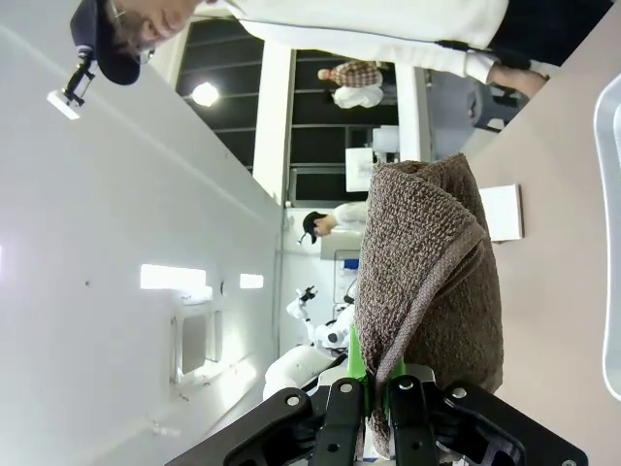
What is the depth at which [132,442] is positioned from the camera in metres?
1.967

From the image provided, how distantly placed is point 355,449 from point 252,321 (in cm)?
485.2

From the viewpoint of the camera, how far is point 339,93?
5.252 meters

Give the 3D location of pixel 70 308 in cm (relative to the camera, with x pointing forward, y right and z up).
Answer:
(157.9, -125.2, -34.2)

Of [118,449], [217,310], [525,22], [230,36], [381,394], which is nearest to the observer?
[381,394]

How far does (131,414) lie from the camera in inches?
79.65

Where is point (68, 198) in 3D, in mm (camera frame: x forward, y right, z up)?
(1570, -1250, 239)

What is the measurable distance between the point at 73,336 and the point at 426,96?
2361mm

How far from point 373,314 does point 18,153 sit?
1767 mm

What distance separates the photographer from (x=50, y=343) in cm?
140.8

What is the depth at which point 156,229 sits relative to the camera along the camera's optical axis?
2501 millimetres

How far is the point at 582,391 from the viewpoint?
1.112ft

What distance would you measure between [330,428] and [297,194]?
669.5 cm

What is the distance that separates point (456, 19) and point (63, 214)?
1.866 metres

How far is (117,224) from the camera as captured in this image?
2.026 meters

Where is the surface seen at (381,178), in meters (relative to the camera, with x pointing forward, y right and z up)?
(0.127, 0.028, 0.024)

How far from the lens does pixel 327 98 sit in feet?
22.728

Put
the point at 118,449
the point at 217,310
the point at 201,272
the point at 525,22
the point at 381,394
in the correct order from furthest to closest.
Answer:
1. the point at 217,310
2. the point at 201,272
3. the point at 118,449
4. the point at 525,22
5. the point at 381,394

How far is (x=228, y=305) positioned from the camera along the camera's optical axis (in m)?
3.902

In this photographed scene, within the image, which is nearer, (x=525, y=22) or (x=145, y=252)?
(x=525, y=22)

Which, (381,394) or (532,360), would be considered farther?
(532,360)

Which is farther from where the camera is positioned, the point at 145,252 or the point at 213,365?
the point at 213,365

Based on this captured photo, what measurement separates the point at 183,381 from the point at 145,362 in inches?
25.64
